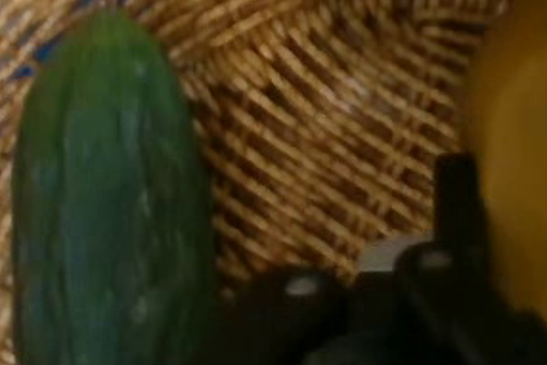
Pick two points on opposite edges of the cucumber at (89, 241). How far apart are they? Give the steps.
Actual span ≈ 3.6 cm
Edges: (12, 243), (210, 239)
Span in the image = √((210 - 12)² + (243 - 239)²) = 198 px
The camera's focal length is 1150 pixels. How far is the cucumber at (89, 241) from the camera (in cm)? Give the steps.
Distance from the camera = focal length · actual span / span in the image = 1150 · 3.6 / 198 = 20.9 cm
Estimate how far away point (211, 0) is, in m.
0.24
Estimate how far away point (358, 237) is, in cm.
24.1
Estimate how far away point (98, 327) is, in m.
0.20
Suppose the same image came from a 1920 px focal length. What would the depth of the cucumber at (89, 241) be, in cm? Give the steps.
Distance from the camera = focal length · actual span / span in the image = 1920 · 3.6 / 198 = 34.9 cm
